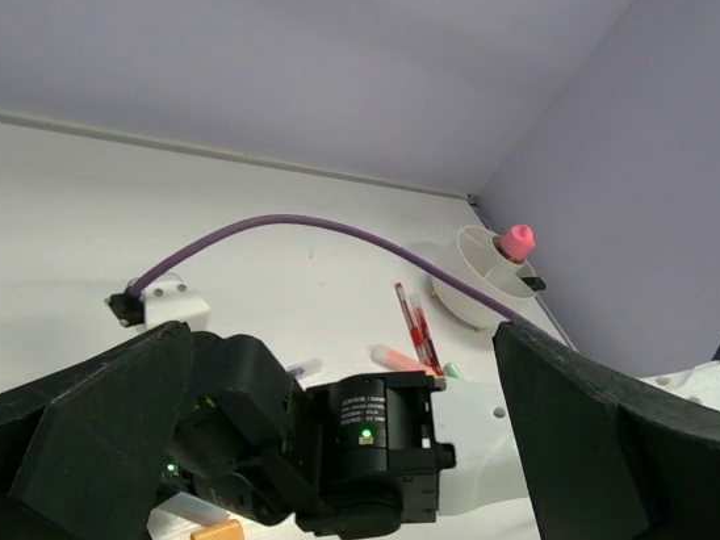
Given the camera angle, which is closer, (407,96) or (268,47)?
(268,47)

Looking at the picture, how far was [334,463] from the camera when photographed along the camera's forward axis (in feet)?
0.877

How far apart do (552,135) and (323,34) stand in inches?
20.52

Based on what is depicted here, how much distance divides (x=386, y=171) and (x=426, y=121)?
12.0cm

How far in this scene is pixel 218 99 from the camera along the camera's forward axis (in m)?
0.743

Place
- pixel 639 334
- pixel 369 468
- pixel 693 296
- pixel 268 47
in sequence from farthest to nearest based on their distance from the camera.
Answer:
pixel 639 334 → pixel 693 296 → pixel 268 47 → pixel 369 468

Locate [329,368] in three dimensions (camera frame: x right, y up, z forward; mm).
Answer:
(-36, -115, 599)

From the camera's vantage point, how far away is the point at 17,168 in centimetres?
57.7

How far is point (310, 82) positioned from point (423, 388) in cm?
61.1

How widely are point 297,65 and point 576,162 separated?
55.3cm

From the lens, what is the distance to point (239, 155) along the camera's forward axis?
2.659ft

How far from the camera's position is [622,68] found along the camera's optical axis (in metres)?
0.901

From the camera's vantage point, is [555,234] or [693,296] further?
[555,234]

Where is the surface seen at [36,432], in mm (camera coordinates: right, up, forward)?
(-51, -26, 80)

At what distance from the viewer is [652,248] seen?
2.784ft

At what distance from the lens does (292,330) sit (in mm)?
612

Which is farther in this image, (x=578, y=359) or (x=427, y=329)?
(x=427, y=329)

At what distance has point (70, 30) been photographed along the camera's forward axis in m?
0.604

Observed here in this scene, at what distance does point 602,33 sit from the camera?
0.925 meters

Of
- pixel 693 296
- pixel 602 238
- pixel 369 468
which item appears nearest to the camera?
pixel 369 468

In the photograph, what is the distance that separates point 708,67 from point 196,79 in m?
0.772

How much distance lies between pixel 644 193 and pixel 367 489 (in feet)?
2.636

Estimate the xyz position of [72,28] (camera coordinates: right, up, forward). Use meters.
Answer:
(-0.338, 0.285, 0.603)
